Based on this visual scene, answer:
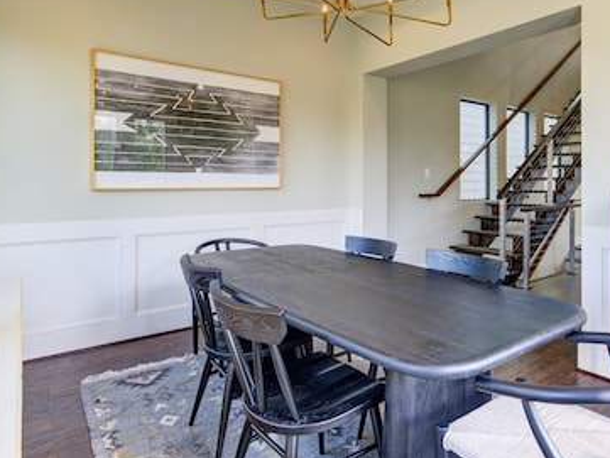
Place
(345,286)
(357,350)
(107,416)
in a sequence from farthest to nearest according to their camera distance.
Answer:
(107,416) > (345,286) > (357,350)

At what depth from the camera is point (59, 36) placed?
121 inches

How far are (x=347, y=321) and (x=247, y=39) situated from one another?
3.06m

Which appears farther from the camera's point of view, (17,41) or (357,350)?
(17,41)

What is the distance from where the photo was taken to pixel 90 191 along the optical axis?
329 cm

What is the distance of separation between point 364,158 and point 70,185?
2427mm

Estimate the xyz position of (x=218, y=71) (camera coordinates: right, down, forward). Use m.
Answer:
(-0.68, -1.29, 3.62)

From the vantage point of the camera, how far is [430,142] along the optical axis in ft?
16.5

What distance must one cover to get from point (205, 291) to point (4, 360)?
2.49 feet

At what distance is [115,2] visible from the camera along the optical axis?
10.6 feet

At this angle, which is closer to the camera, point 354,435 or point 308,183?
point 354,435

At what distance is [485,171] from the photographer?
570 centimetres

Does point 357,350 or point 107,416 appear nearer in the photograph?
point 357,350

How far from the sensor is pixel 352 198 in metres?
4.41

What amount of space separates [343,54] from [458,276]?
3.01 meters

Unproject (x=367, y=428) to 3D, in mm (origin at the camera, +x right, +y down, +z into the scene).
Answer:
(318, 937, 2236)

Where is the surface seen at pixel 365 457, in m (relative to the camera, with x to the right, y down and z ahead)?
(0.28, 0.95, 2.00)

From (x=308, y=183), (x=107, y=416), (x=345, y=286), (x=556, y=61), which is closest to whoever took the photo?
(x=345, y=286)

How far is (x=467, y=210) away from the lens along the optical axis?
5.43 metres

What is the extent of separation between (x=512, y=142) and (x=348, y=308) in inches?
218

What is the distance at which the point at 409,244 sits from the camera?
4.96m

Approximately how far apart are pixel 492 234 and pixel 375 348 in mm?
4392

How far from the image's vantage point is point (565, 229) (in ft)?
18.0
